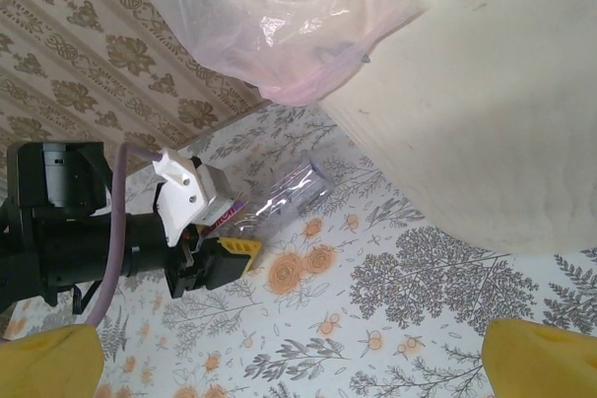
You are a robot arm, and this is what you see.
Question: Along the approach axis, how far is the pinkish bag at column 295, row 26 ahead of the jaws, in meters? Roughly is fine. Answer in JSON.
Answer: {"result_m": 0.07}

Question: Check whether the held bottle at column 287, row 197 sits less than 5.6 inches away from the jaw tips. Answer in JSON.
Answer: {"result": false}

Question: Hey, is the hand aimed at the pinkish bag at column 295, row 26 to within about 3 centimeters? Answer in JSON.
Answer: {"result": false}

